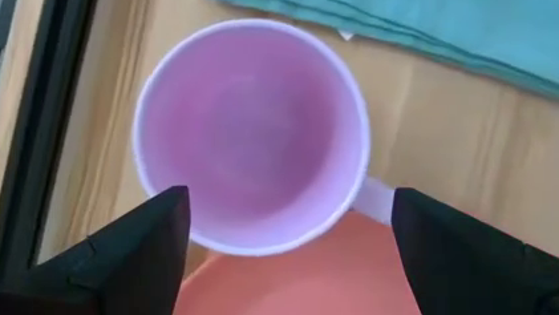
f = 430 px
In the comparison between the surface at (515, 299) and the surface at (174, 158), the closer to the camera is the surface at (515, 299).
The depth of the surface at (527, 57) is 9.4 inches.
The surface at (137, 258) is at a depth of 2.8 inches.
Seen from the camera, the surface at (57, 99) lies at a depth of 8.9 inches.
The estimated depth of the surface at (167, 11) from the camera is 9.3 inches.
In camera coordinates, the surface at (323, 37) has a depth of 9.6 inches.
